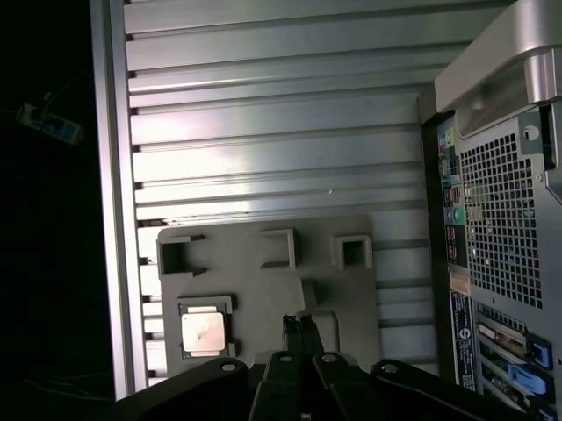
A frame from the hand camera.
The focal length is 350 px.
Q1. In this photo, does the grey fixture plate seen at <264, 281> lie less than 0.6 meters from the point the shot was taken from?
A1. Yes.

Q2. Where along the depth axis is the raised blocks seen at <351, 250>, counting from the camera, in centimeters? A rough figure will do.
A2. Maybe 34 centimeters.

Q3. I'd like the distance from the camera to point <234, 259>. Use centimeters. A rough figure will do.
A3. The camera is 35 centimeters from point <234, 259>.

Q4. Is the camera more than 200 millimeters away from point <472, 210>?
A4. Yes.

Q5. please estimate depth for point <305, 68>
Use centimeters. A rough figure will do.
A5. Approximately 36 centimeters.

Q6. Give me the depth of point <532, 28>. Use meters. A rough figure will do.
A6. 0.19 meters or so.

